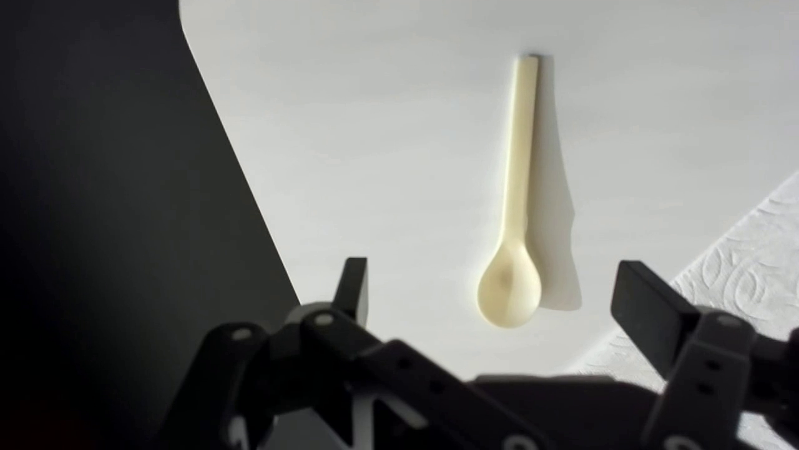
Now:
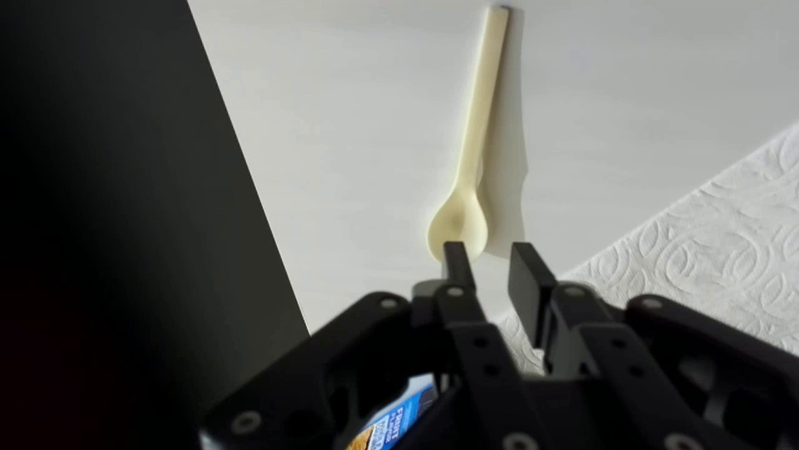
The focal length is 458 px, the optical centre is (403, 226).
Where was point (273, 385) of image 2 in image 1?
on the gripper
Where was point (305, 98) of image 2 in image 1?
[336, 172]
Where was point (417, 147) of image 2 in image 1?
[456, 206]
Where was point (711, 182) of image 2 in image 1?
[768, 200]
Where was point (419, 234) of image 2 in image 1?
[467, 296]
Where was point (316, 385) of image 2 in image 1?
on the gripper
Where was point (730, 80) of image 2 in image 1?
[770, 96]
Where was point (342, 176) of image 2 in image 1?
[380, 247]
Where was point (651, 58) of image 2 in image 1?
[687, 85]
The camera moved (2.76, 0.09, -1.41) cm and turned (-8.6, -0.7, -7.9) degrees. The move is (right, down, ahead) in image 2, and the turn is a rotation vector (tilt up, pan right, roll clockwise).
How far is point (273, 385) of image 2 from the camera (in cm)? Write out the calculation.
In image 1: it moves with the camera, so can't triangulate
Estimated depth ≈ 9.0 cm
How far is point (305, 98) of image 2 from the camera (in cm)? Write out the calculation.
In image 1: (336, 172)
Lens distortion: small
Corrected for the turn = (336, 172) rotated by (8.6, 0.7, 7.9) degrees = (353, 92)
Parallax in x = 353 - 305 = 48 px
Pixels from centre = 353 - 403 = -50 px
Depth = (focal length * move right - pixels from centre * move ahead) / parallax = (458 * 2.76 - (-50) * (-1.41)) / 48 = (1264.08 - 70.5) / 48 = 1193.58 / 48 = 24.9 cm
